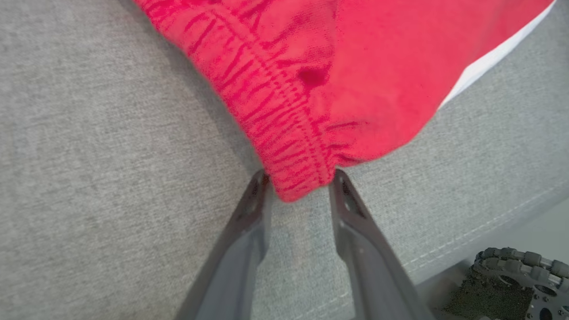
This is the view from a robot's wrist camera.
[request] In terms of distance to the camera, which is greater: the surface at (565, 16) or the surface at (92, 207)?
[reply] The surface at (565, 16) is farther.
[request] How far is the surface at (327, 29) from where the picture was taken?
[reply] It's roughly 4.1 inches from the lens.
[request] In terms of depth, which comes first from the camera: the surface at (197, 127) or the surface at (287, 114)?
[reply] The surface at (287, 114) is the nearer one.
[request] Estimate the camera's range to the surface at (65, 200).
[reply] I'd estimate 4.1 inches.
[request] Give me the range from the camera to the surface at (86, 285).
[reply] That's 4.0 inches.
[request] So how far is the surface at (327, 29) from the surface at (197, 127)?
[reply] Just about 2.5 inches.
